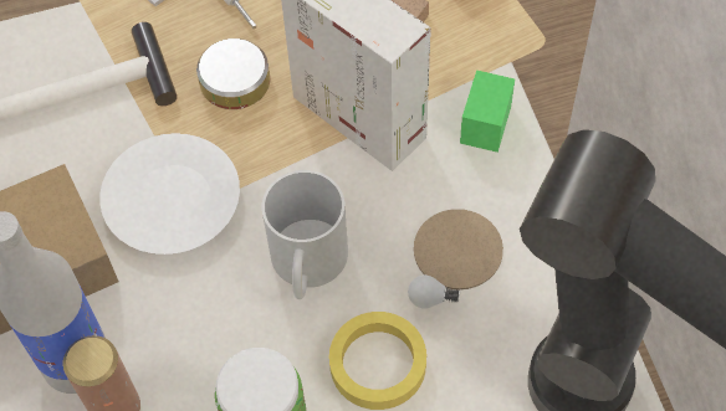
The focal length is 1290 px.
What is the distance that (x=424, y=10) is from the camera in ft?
5.18

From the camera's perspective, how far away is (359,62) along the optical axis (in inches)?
53.41

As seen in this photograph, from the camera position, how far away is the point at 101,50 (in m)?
1.59

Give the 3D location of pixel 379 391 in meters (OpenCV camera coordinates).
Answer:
(0.017, 0.194, 1.333)

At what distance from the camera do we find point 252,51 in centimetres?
153.8

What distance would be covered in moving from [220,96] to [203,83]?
0.087ft

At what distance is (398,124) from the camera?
1.42 meters

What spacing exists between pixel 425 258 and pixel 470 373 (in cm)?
14.3

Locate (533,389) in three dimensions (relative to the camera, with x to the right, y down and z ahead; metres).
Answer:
(0.177, 0.190, 1.323)

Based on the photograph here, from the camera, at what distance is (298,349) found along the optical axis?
1.39 metres

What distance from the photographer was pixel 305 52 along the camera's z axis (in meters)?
1.44

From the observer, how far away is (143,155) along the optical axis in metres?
1.50
